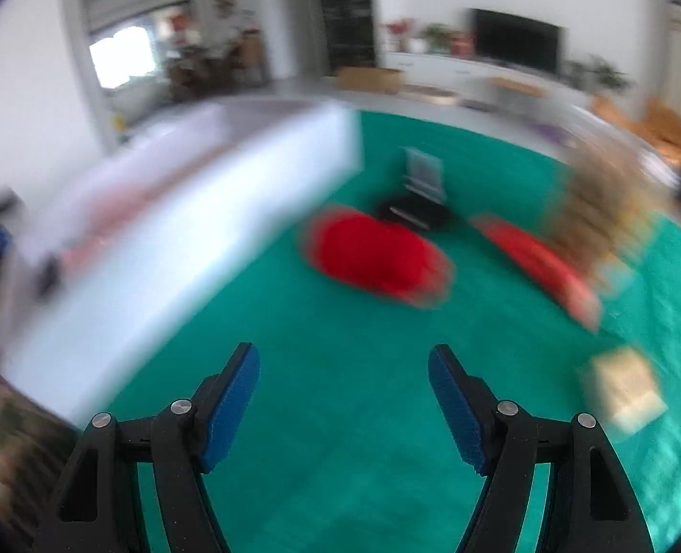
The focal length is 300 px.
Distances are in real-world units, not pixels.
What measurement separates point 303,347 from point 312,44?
4.289 metres

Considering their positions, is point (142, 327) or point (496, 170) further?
point (496, 170)

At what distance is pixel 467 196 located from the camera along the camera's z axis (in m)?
0.349

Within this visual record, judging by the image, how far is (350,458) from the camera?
17.3cm

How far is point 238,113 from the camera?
0.439 m

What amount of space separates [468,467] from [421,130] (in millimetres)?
535

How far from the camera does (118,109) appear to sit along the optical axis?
9.589 feet

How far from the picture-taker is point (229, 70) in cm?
323.4

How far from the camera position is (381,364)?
0.219 m

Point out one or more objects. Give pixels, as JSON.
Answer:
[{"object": "pale square", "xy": [624, 386]}]

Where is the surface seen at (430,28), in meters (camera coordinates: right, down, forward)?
(0.861, -2.348, 1.982)

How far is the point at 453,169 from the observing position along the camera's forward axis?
0.397 m

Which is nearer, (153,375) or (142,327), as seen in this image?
(153,375)

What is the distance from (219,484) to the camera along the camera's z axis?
6.39 inches

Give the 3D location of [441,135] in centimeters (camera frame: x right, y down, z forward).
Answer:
(18.6, -25.9, 47.9)

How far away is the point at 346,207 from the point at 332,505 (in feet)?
1.022

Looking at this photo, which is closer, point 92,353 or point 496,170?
point 92,353

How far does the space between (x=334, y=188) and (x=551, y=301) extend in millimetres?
301
